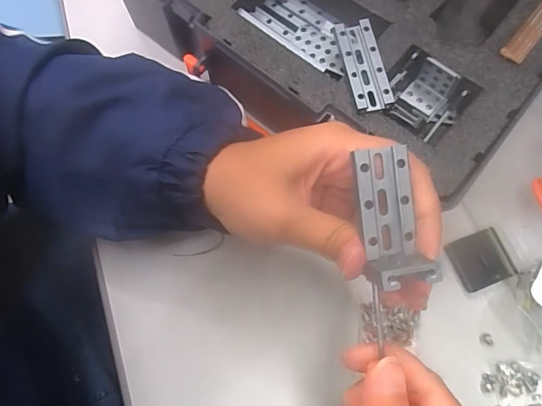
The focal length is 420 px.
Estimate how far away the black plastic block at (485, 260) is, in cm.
30.1
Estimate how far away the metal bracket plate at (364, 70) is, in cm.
26.8
